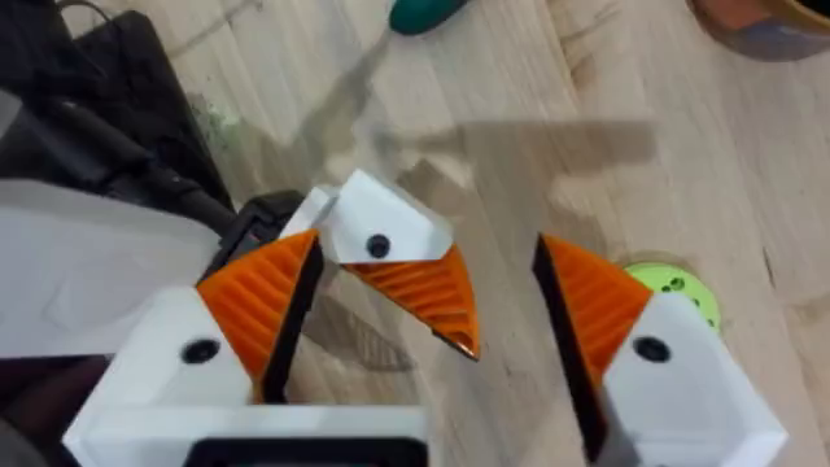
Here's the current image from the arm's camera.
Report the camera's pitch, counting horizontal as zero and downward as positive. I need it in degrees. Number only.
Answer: 77
